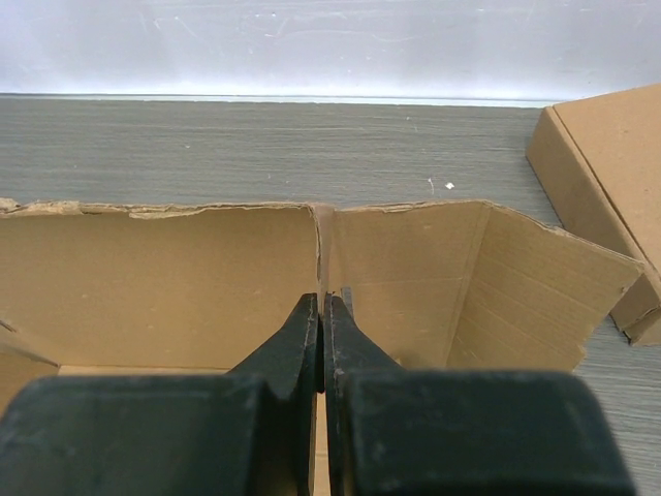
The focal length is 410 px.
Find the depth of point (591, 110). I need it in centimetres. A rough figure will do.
33 cm.
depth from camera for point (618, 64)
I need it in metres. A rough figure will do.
0.39 m.
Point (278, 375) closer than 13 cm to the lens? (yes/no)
Yes.
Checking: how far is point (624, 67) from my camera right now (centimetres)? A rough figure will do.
39 cm.
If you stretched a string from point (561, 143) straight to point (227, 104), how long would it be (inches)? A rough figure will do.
14 in.
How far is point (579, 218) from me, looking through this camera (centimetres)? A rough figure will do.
32 cm.
